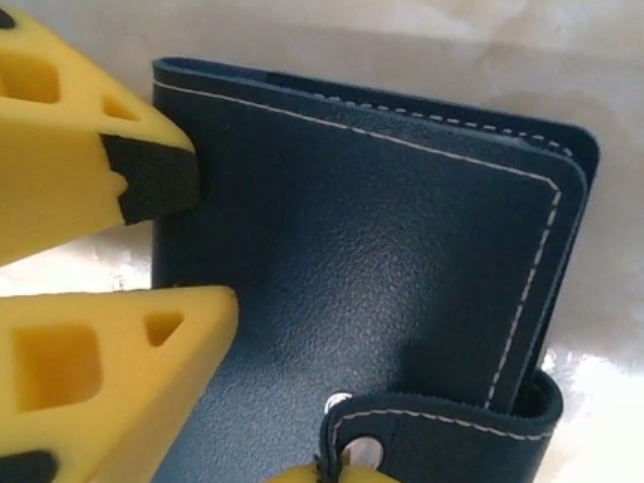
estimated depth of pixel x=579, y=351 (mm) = 108
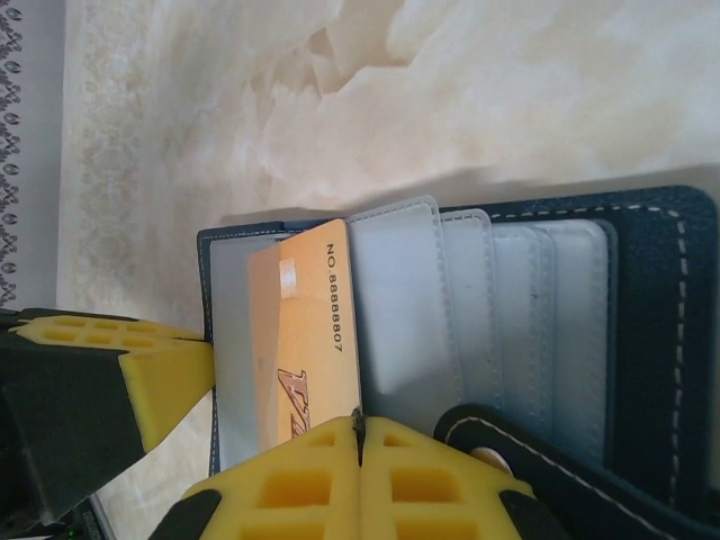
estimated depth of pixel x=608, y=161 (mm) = 71
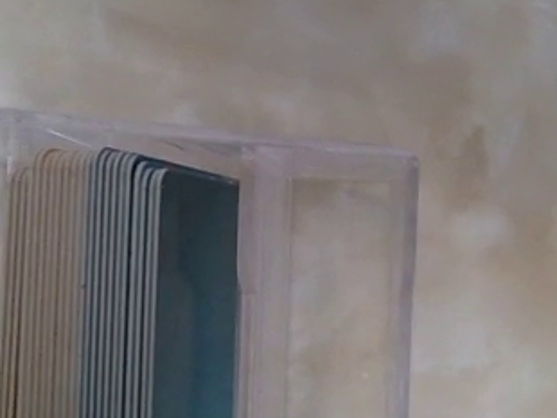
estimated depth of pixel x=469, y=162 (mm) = 184
